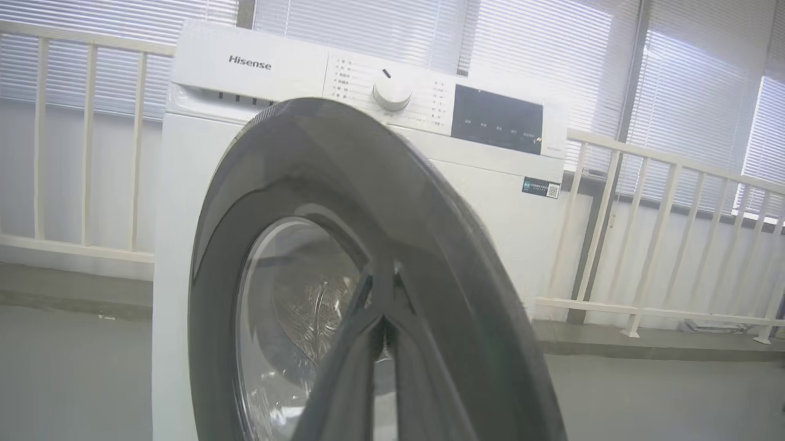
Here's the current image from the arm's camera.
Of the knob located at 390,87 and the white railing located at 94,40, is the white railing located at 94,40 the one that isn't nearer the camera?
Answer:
yes
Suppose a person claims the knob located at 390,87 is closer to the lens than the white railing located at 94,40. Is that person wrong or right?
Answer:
right
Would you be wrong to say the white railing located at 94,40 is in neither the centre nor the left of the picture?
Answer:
yes
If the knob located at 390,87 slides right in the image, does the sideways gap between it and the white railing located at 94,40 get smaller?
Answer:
no
